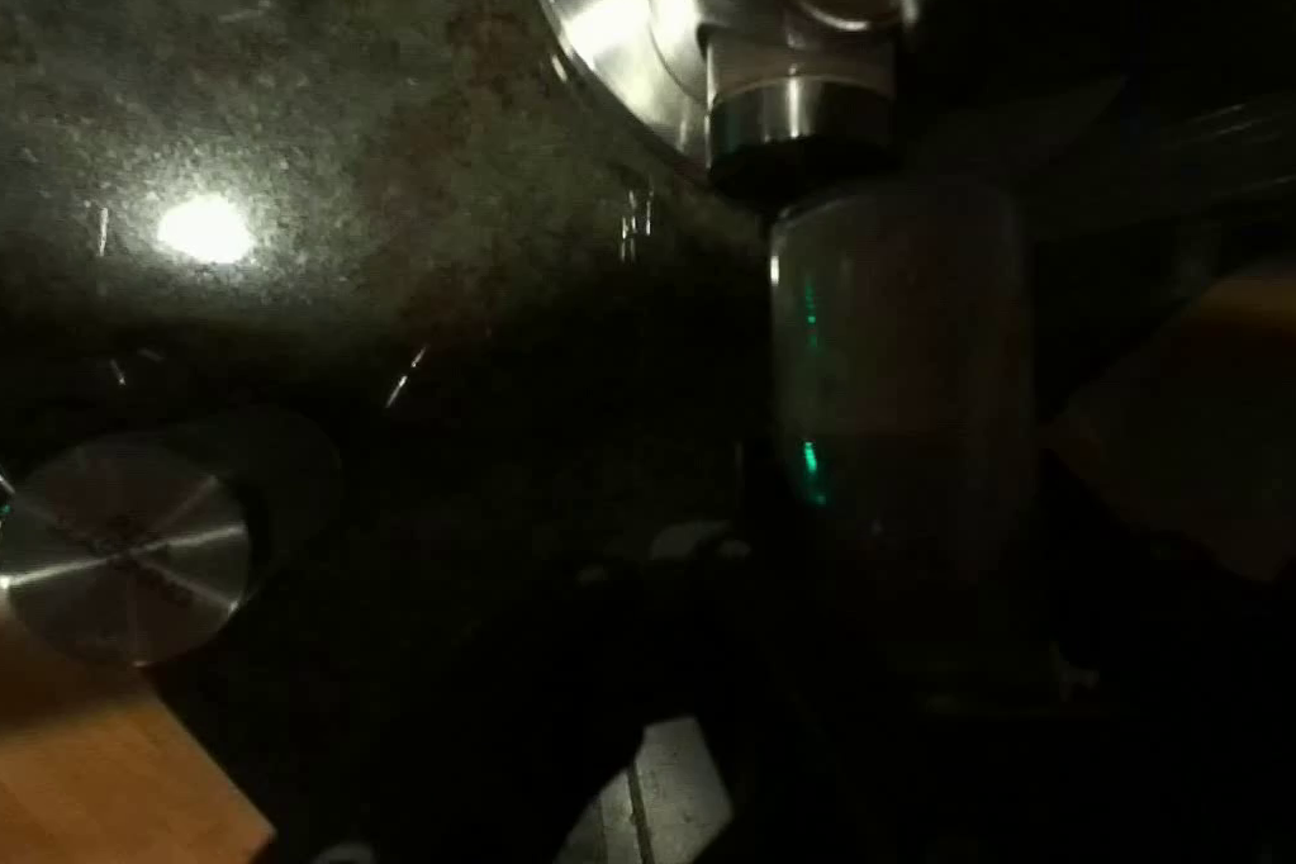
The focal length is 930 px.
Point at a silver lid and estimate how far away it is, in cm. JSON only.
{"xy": [126, 545], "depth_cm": 17.7}
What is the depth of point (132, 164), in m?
0.252
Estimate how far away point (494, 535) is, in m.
0.278
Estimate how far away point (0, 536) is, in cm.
17.0
